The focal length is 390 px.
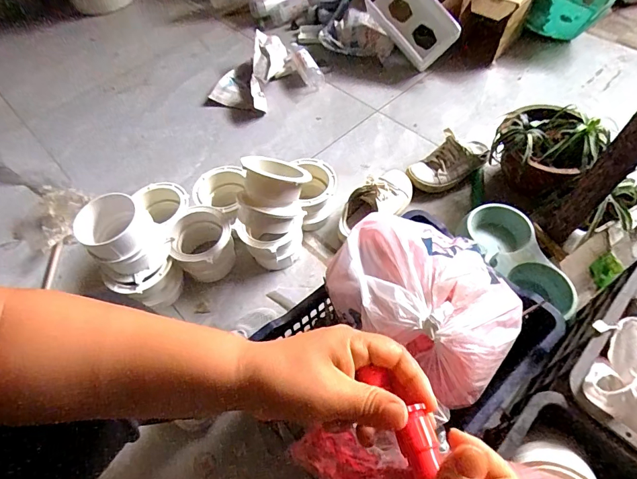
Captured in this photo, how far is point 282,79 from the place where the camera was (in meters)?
1.324

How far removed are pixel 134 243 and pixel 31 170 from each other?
61.2cm

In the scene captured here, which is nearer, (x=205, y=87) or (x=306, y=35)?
(x=205, y=87)

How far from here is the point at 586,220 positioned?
0.825 m

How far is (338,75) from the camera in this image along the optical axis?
135.0 cm

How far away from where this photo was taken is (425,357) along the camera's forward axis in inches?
18.89

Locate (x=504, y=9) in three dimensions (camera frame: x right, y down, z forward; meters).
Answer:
(0.597, -0.737, 1.257)

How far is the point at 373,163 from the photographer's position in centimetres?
111.5

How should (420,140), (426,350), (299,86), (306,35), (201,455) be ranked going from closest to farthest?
(426,350)
(201,455)
(420,140)
(299,86)
(306,35)

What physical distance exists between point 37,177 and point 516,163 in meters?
1.250

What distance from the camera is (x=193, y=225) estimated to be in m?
0.874

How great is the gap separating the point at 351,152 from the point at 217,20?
0.818 metres

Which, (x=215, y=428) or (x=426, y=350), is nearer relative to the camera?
(x=426, y=350)

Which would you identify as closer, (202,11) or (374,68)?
(374,68)

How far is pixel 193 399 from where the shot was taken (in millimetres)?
265

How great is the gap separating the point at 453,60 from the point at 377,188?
0.696 m

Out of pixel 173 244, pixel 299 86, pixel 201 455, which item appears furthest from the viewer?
pixel 299 86

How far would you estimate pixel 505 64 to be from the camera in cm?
135.8

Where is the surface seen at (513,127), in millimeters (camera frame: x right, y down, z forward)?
(464, -266, 932)

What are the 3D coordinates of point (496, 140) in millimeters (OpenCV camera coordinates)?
(433, -240, 952)

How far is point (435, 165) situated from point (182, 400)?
2.929 ft

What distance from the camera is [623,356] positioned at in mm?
520

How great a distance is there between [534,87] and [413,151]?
0.531m
